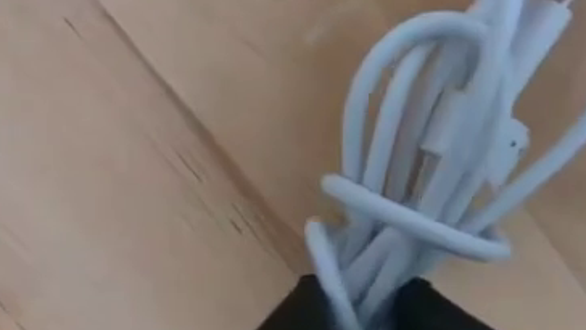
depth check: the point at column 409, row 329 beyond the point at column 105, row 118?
No.
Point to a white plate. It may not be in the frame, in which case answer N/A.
N/A
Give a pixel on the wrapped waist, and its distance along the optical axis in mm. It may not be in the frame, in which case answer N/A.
column 356, row 300, 99 mm
